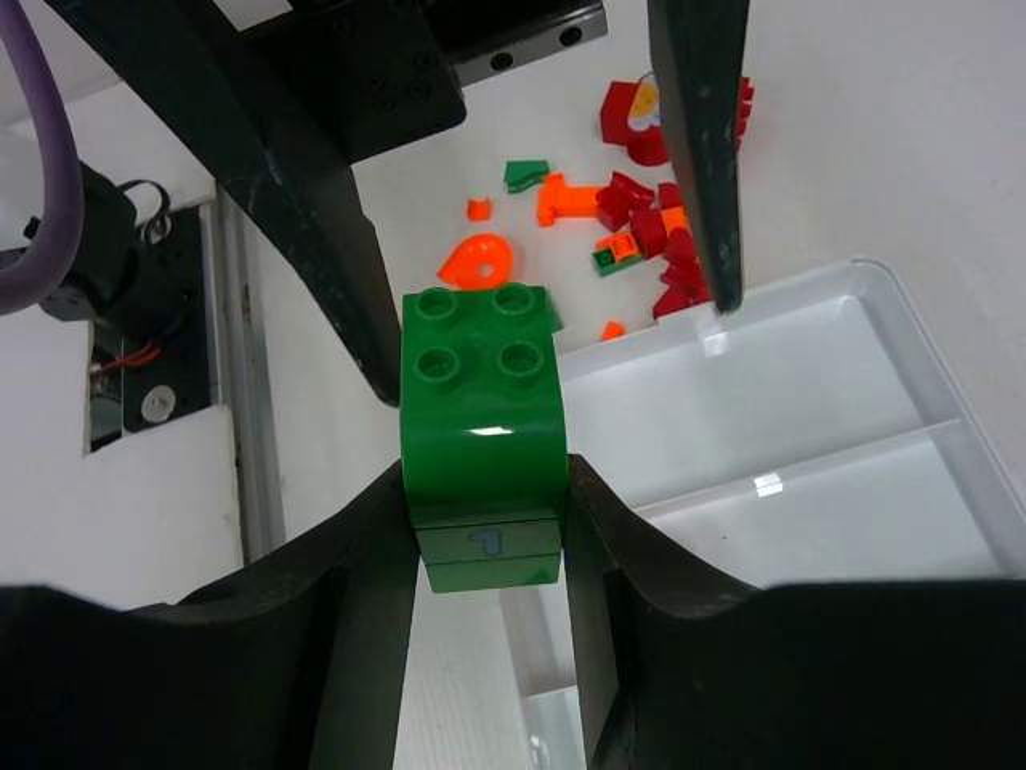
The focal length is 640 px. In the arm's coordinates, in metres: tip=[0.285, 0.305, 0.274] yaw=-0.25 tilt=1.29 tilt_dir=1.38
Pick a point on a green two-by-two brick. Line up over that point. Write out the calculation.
Green two-by-two brick: at (486, 472)
Going straight down, the gripper lands at: (494, 471)
Error right in the image ~ 0.004 m
Error up in the image ~ -0.008 m
Image right, in the arm's axes = (cos(yaw), sin(yaw)) = (cos(-0.25), sin(-0.25)) = (0.969, -0.247)
Image up, in the arm's axes = (-sin(yaw), cos(yaw)) = (0.247, 0.969)
Move = error right * image right + error up * image up = 0.004 * (0.969, -0.247) + (-0.008) * (0.247, 0.969) = (0.002, -0.009) m
Goal = tip + move = (0.285, 0.305) + (0.002, -0.009) = (0.287, 0.296) m
Distance to move = sqrt(0.002**2 + (-0.009)**2) = 0.009 m
Lined up already (within 0.02 m)? 0.009 < 0.02, so yes
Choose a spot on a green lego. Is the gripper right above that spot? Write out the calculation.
Green lego: at (521, 175)
Going straight down, the gripper lands at: (494, 471)
Error right in the image ~ -0.032 m, ignoring height (the point only appears right of the landing spot because of the viewpoint)
Error up in the image ~ 0.295 m
Image right, in the arm's axes = (cos(yaw), sin(yaw)) = (cos(-0.25), sin(-0.25)) = (0.969, -0.247)
Image up, in the arm's axes = (-sin(yaw), cos(yaw)) = (0.247, 0.969)
Move = error right * image right + error up * image up = -0.032 * (0.969, -0.247) + 0.295 * (0.247, 0.969) = (0.042, 0.294) m
Goal = tip + move = (0.285, 0.305) + (0.042, 0.294) = (0.327, 0.599) m
Distance to move = sqrt(0.042**2 + 0.294**2) = 0.297 m
Lined up (within 0.02 m)? 0.297 >= 0.02, so no
